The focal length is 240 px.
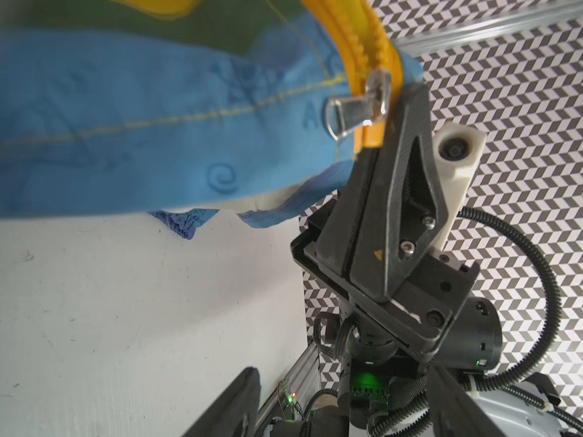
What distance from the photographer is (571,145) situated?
0.474 meters

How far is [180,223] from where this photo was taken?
30.6 cm

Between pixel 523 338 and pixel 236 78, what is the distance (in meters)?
0.772

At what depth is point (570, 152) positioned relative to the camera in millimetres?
474

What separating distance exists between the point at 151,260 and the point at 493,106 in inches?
29.74

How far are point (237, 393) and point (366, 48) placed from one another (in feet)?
0.347

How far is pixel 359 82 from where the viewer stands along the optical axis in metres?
0.070

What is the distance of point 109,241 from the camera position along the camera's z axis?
250 mm

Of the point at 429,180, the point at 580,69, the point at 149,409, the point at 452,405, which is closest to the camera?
the point at 452,405

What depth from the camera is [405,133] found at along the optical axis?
8.0 centimetres

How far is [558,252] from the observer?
1.537 feet

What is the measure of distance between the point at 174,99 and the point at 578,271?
2.639 feet

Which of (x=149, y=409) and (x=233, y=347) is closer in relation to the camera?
(x=149, y=409)

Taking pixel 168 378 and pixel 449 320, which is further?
pixel 168 378

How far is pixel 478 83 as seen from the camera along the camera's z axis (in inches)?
22.07

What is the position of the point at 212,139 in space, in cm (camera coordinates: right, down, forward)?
(-1.6, -1.5, 5.7)

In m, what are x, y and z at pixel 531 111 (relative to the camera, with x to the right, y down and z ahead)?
(0.575, -0.246, 0.512)

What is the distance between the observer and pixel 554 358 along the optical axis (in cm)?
45.7

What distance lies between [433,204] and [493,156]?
2.033 feet

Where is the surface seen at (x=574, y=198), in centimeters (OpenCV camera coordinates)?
(65.9, -5.1, 46.3)

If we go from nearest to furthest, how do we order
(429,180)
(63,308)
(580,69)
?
(429,180), (63,308), (580,69)

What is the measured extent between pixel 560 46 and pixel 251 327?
894mm

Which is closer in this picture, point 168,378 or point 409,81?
point 409,81
